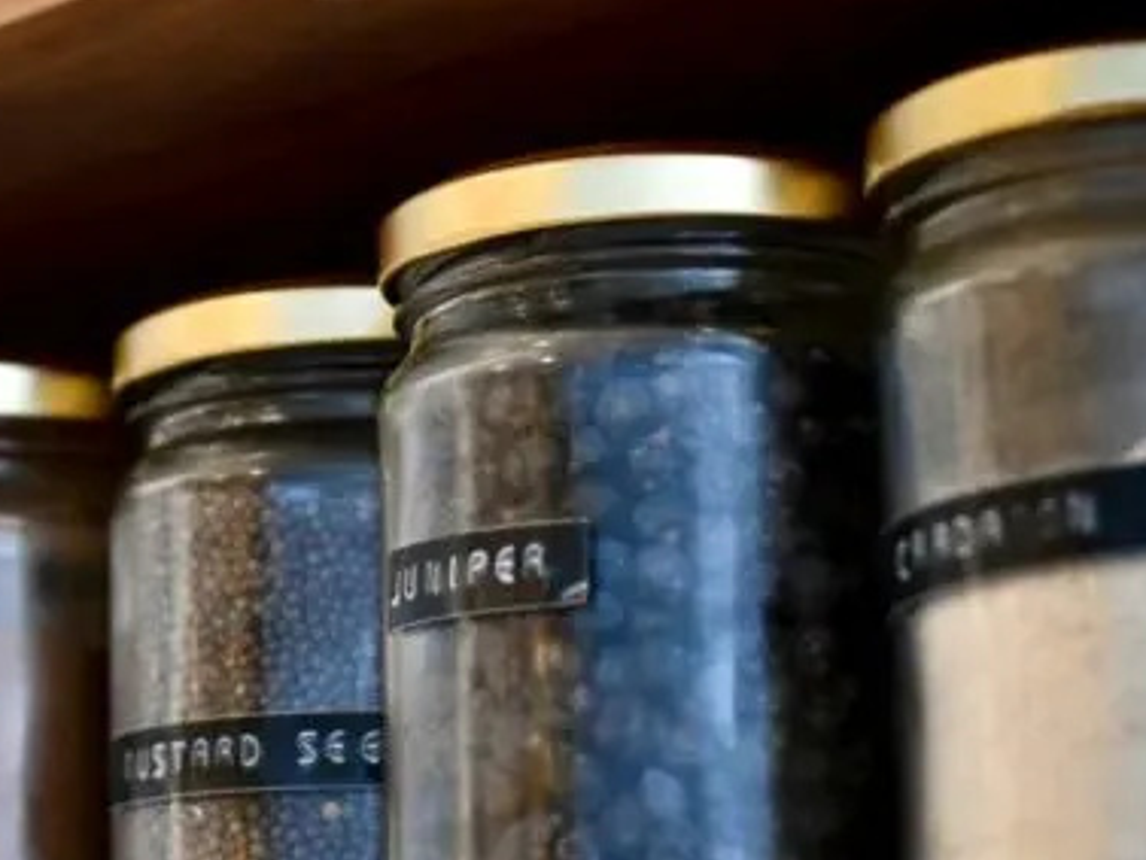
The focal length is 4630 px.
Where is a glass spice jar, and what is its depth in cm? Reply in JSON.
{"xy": [633, 588], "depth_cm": 62.7}
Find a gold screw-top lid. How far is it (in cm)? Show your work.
Position in the image: (603, 202)
Endpoints: (384, 226), (840, 177)
Size in the image = sqrt((840 - 384)^2 + (226 - 177)^2) = 459 px
Real size: about 6.5 cm
Depth = focal length * real size / size in the image = 4630 * 6.5 / 459 = 65.6 cm
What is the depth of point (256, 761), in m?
0.680
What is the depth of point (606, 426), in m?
0.635
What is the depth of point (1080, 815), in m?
0.578
